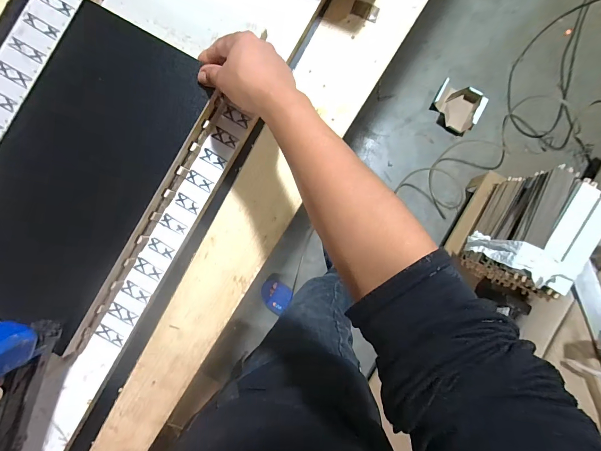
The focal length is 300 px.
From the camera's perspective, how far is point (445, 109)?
3.742 feet

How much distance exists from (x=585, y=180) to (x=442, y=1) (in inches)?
32.37

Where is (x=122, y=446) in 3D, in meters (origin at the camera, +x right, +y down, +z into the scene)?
(-0.228, 0.282, 0.385)

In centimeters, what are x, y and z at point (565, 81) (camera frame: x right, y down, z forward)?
(97.0, -52.8, 110.9)

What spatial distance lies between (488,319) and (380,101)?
1.15 metres

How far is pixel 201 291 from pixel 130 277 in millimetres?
85

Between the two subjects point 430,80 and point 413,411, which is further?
point 430,80

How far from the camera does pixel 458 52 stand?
1151 mm

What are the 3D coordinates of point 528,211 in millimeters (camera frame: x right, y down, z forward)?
(597, -37, 791)

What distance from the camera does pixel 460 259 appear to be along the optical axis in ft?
3.41

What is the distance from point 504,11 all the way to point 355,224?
1.42 m

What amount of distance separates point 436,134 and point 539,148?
380 mm

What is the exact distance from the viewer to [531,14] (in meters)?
1.13

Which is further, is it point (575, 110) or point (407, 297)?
point (575, 110)

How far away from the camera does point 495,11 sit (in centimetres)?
113.8

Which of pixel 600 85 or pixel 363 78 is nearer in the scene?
pixel 363 78

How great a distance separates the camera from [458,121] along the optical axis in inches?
44.79

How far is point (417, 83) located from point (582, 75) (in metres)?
0.56

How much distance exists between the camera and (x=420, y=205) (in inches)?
46.31

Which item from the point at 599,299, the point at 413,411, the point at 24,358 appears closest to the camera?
the point at 413,411

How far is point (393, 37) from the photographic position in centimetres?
39.0

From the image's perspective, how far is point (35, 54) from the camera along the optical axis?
34.2 centimetres

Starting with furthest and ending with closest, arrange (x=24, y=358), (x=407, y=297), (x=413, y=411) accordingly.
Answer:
(x=24, y=358) > (x=407, y=297) > (x=413, y=411)
